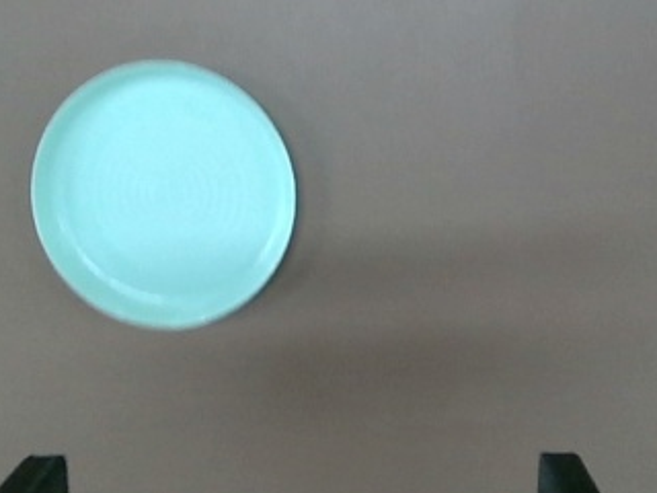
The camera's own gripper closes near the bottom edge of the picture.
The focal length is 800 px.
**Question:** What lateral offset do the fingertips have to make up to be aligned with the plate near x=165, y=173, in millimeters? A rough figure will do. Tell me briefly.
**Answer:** 125 millimetres left.

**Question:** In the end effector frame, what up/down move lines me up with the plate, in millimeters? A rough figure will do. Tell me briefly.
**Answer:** It's 25 millimetres up.

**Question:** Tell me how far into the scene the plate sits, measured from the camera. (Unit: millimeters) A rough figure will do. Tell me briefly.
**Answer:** 564 millimetres.

